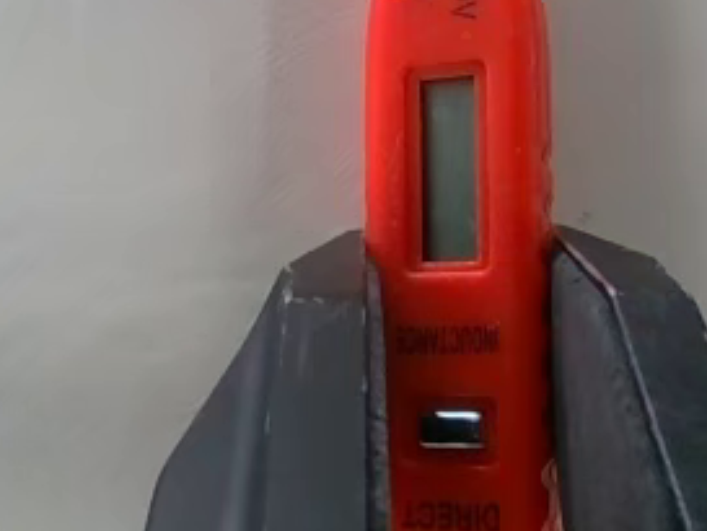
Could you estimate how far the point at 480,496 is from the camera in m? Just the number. 0.089
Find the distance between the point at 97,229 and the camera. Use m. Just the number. 0.103
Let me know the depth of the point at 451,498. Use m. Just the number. 0.090
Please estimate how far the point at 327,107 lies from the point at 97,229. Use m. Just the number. 0.026
